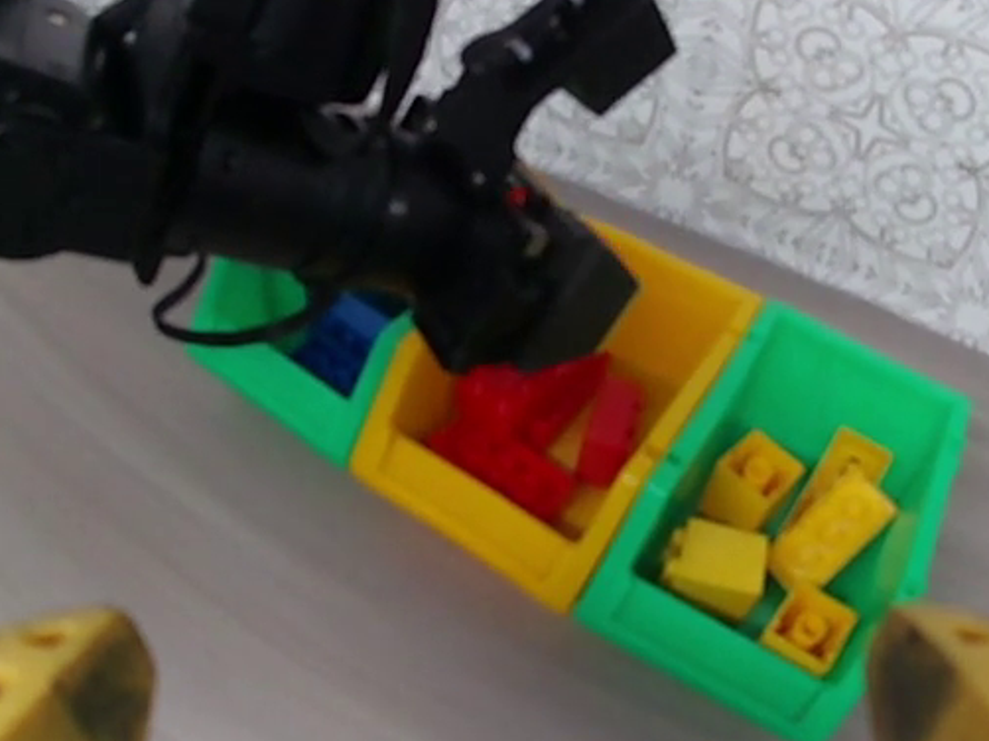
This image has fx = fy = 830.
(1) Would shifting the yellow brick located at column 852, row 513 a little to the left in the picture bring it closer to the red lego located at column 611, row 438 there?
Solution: yes
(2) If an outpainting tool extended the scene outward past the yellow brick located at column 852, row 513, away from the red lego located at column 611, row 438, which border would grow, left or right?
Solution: right
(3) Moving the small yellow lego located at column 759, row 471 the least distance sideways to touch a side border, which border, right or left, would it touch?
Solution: right
